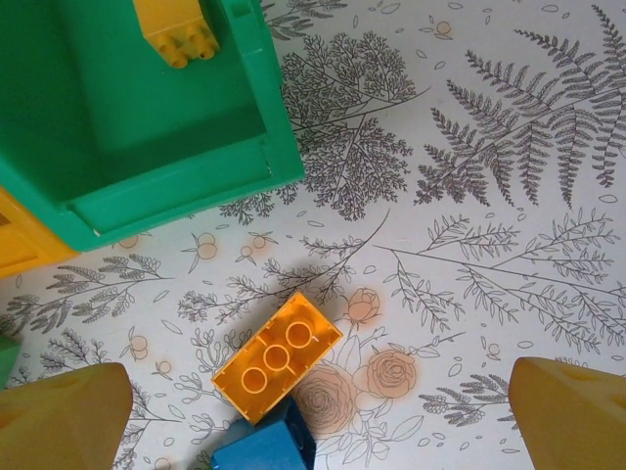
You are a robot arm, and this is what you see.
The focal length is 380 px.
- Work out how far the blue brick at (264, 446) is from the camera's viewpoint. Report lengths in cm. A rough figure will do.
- Around 18 cm.
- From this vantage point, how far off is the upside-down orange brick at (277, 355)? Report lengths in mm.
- About 195 mm.
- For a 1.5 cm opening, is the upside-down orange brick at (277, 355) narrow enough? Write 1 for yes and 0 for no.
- 0
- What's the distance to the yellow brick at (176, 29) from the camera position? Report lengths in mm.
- It's 189 mm away.
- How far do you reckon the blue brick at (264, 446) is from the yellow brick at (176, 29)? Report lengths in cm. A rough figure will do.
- Close to 21 cm.
